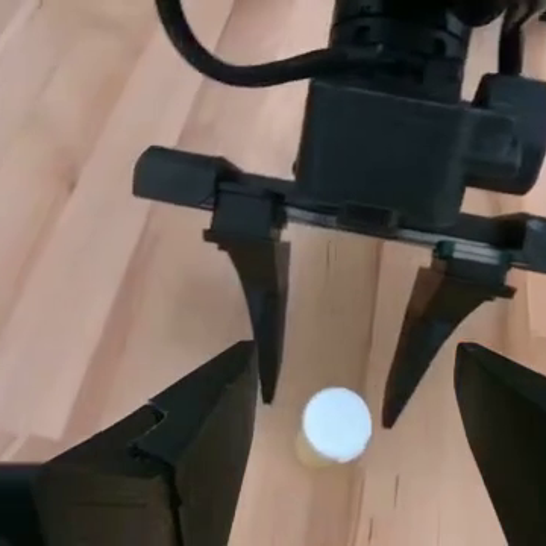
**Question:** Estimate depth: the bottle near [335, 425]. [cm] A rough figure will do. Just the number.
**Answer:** 18

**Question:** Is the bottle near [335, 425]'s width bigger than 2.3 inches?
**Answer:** nope

